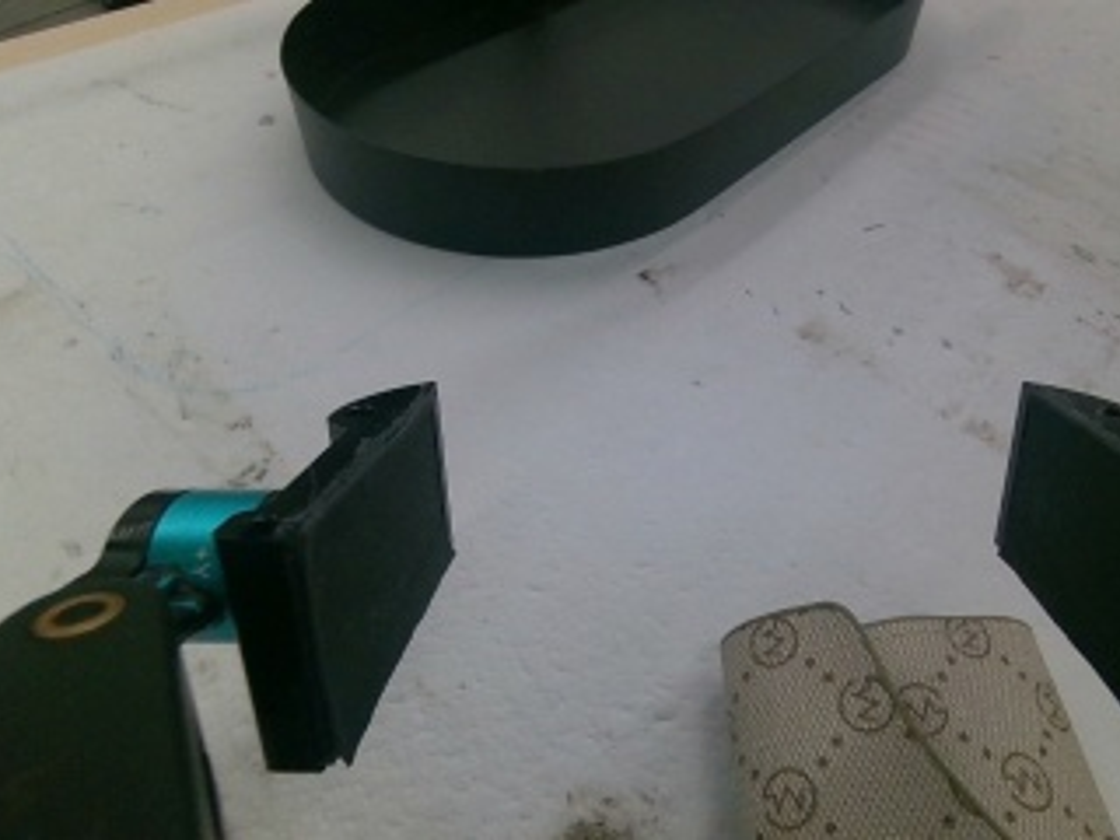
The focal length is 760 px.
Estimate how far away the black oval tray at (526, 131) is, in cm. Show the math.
True size: about 17.3 cm
Edges: (302, 127), (806, 127)
Size in pixels = 806 - 302 = 504 px
Distance from the camera = focal length * true size / size in pixels = 760 * 17.3 / 504 = 26.1 cm
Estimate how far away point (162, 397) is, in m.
0.184
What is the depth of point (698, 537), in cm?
16.9
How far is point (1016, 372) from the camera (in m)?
0.213
